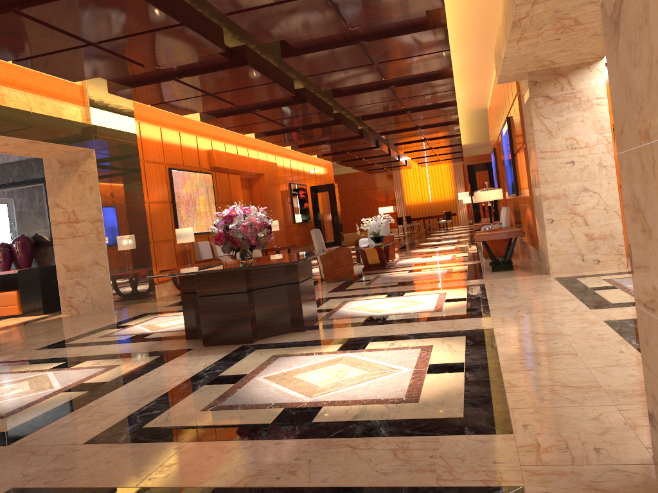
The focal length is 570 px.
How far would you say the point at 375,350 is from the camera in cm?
455

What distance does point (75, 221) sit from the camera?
31.8 ft

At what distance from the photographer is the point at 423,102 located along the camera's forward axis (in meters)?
11.8

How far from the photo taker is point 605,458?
226 centimetres

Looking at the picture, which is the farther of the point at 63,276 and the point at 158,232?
the point at 158,232

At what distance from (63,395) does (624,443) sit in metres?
3.78

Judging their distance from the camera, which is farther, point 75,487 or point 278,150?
point 278,150

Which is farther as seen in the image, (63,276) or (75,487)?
(63,276)

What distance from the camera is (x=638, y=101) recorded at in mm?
1899

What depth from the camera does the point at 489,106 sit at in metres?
16.9

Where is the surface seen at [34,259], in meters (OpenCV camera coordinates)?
(-5.78, 0.69, 11.17)

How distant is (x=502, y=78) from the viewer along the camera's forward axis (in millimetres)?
7828

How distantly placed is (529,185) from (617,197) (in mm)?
1455

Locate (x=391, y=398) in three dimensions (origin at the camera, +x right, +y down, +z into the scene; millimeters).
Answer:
(361, 1017, 3313)

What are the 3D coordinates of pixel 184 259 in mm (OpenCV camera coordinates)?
(-3098, 755, 12175)

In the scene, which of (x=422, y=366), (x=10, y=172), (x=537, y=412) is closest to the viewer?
(x=537, y=412)

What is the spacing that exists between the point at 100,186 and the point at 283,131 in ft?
16.8

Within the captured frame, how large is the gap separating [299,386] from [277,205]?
47.3 feet

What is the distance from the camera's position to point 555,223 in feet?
24.9

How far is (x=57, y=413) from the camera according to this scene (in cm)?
384

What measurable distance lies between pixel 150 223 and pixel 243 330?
6.36 metres

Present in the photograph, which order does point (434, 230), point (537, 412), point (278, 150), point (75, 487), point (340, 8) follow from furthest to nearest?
point (434, 230) → point (278, 150) → point (340, 8) → point (537, 412) → point (75, 487)

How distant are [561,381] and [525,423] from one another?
0.68 metres
